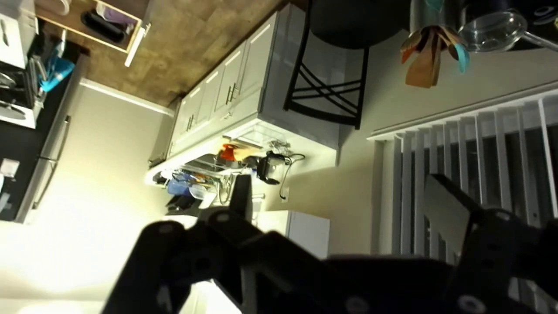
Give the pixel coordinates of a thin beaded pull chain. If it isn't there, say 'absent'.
absent

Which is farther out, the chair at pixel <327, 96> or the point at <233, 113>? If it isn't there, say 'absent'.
The point at <233, 113>

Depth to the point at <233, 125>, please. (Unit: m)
2.13 m

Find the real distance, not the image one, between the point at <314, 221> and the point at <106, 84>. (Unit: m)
3.27 m

